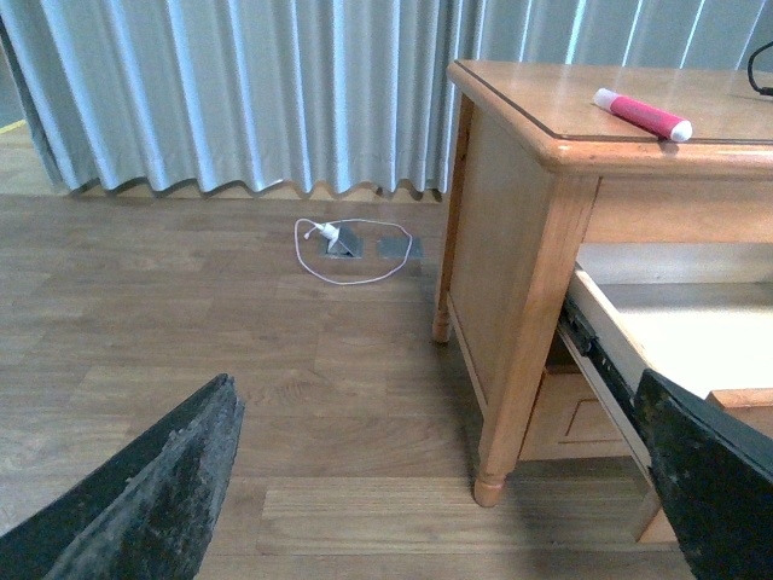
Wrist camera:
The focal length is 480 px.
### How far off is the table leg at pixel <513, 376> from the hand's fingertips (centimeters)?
~43.1 cm

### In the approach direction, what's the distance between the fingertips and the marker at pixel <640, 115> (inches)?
~13.1 in

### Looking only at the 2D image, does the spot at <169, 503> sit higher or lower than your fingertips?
lower

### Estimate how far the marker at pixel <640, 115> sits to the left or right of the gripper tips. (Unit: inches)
right by 7.8 in

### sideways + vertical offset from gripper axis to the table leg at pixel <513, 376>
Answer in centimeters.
right by 12.7 cm, down by 25.8 cm

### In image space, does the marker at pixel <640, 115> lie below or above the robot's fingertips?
above

